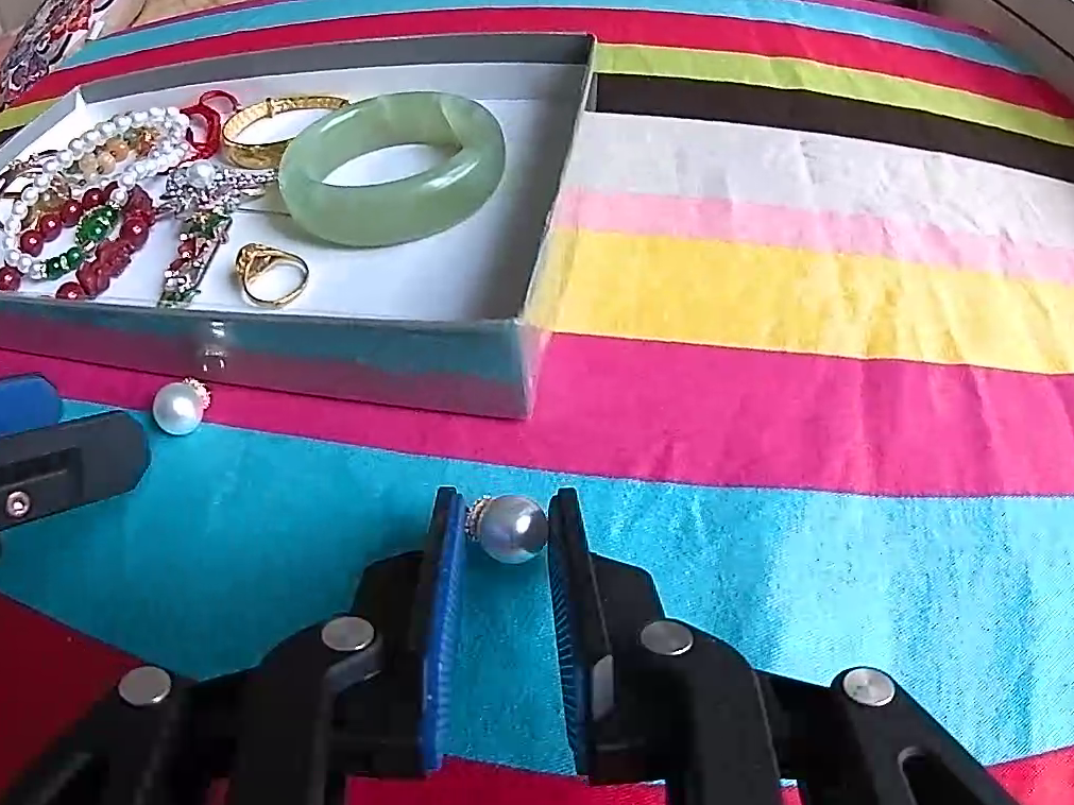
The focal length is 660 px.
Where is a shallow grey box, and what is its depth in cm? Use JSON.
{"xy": [474, 279], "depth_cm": 18.3}
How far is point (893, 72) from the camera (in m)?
0.288
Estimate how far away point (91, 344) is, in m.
0.165
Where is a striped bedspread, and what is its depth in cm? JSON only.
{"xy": [892, 371], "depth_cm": 15.2}
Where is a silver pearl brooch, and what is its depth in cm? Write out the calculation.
Location: (509, 524)
Opposite edges: (506, 495), (506, 564)
Size in pixels = 564 - 495 = 69 px
Actual size ≈ 1.3 cm
Depth = focal length · actual size / size in pixels = 660 · 1.3 / 69 = 12.4 cm
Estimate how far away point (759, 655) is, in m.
0.108
